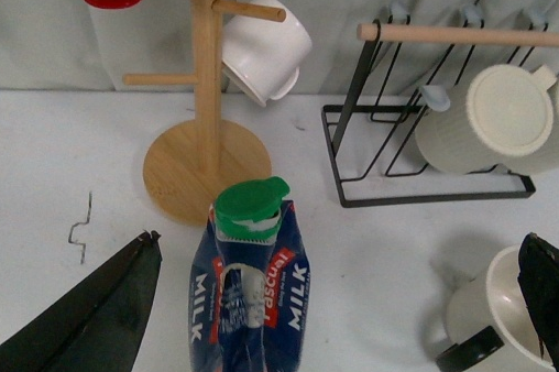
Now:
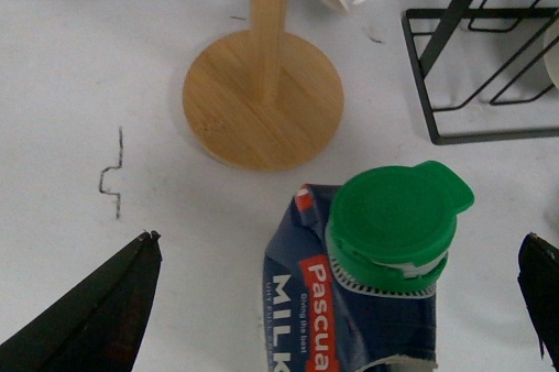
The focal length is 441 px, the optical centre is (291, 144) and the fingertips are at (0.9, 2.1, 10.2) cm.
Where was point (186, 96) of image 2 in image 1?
[146, 168]
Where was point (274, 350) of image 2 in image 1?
[192, 325]
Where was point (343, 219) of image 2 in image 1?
[221, 202]
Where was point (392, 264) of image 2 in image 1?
[241, 221]
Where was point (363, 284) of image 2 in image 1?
[229, 236]
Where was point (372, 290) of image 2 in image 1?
[233, 238]
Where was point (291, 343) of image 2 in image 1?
[203, 317]
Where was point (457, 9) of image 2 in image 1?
[349, 105]
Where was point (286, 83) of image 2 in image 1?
[226, 158]
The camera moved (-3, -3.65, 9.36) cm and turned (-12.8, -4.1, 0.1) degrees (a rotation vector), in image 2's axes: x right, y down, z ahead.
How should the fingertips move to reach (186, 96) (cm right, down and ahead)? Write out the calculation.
Same point in image 1: (146, 168)
Lens distortion: small
With the camera's turn undone = (146, 168) rotated by (12.8, 4.1, -0.1) degrees = (179, 69)
Disparity in y = 69 − 96 = -27 px
Pixels from centre = 69 − 144 = -75 px
Depth = (focal length × move down − pixels from centre × move ahead) ÷ disparity = (441 × (-3.65) − (-75) × 9.36) ÷ (-27) = (-1609.65 − (-702)) ÷ (-27) = -907.65 ÷ (-27) = 33.6 cm
Right of the camera = (x − centre x) × depth ÷ focal length = (186 − 291) × 33.6 ÷ 441 = -8.0 cm
Down from the camera = (y − centre y) × depth ÷ focal length = (96 − 144) × 33.6 ÷ 441 = -3.7 cm
Offset = (right, down, depth) − fingertips = (-8.0, -3.7, 33.6) − (0.9, 2.1, 10.2) = (-8.9, -5.8, 23.4) cm
Would the fingertips close on that exact spot? no
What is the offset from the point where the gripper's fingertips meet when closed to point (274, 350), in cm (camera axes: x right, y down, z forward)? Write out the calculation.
Same point in image 1: (192, 325)
Lens distortion: small
With the camera's turn undone = (192, 325) rotated by (12.8, 4.1, -0.1) degrees = (230, 216)
Disparity in y = 216 − 350 = -134 px
Pixels from centre = 216 − 144 = 72 px
Depth = (focal length × move down − pixels from centre × move ahead) ÷ disparity = (441 × (-3.65) − 72 × 9.36) ÷ (-134) = (-1609.65 − 673.92) ÷ (-134) = -2283.57 ÷ (-134) = 17.0 cm
Right of the camera = (x − centre x) × depth ÷ focal length = (274 − 291) × 17.0 ÷ 441 = -0.7 cm
Down from the camera = (y − centre y) × depth ÷ focal length = (350 − 144) × 17.0 ÷ 441 = 7.9 cm
Offset = (right, down, depth) − fingertips = (-0.7, 7.9, 17.0) − (0.9, 2.1, 10.2) = (-1.6, 5.8, 6.8) cm
Would the fingertips close on that exact spot? no
